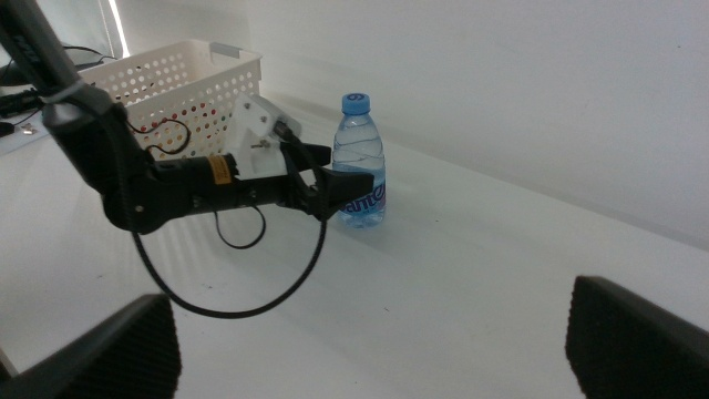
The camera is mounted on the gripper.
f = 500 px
Query: How far from the bottle near [360, 165] is the dustbin near [167, 71] in cm? Reply in plain English.
Result: Roughly 46.1 cm.
Query: How far from point [260, 180] is point [120, 292] in cm? Reply in plain English.
Result: Roughly 20.9 cm.
Query: How far from point [289, 194] is point [113, 247] in cm? Reply in plain English.
Result: Roughly 25.6 cm.
Query: How far from point [402, 282] is point [304, 184] in cm? Reply in plain English.
Result: Roughly 15.9 cm.
Query: Which object has the greater depth, the dustbin near [167, 71] or point [304, 184]? Reply in plain English.
Result: The dustbin near [167, 71], I'd say.
Query: The bottle near [360, 165]: more than 90 cm from the lens or not?
Result: no
Query: between point [120, 292] and point [425, 49] which is further from camera
Reply in plain English.
Result: Point [425, 49] lies farther out.
Query: So how much further back is point [113, 247] than point [289, 194], then in cm? Reply in plain English.
Result: Point [113, 247] is 10.3 cm farther back.
